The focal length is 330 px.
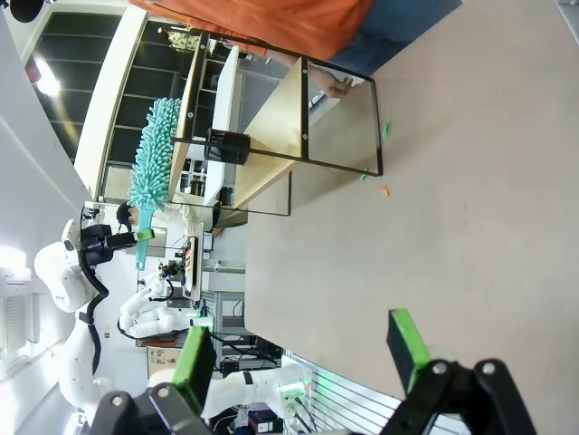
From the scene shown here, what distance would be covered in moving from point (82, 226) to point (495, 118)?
0.832m

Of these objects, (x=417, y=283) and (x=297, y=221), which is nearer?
(x=417, y=283)

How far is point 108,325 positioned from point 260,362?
13.528ft

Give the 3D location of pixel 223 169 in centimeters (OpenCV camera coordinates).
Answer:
(-46.4, -37.7, 221.9)

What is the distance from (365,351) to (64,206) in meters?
4.615

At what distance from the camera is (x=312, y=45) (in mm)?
643

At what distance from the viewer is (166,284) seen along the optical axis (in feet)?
8.394

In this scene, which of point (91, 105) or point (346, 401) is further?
point (91, 105)

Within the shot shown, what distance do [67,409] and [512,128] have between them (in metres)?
5.511

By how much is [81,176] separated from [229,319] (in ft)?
13.551

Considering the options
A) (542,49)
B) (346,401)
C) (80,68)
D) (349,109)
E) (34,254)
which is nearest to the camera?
(542,49)

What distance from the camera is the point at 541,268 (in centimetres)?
27.4

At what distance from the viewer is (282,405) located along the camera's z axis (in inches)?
37.57

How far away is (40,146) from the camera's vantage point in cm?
262.8

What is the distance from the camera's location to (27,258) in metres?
2.581

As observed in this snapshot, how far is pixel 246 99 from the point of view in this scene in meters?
2.802

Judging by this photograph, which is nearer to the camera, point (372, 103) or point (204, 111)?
point (372, 103)

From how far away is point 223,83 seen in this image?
2.488 m

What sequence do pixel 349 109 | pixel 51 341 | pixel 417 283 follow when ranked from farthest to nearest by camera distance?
1. pixel 51 341
2. pixel 349 109
3. pixel 417 283

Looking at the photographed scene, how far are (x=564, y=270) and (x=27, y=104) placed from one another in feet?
11.308

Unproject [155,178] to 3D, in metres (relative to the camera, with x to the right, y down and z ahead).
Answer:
(-0.300, -0.100, 0.674)

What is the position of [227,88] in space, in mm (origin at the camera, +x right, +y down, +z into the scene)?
(-492, -1061, 2365)

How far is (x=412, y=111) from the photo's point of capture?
489 mm
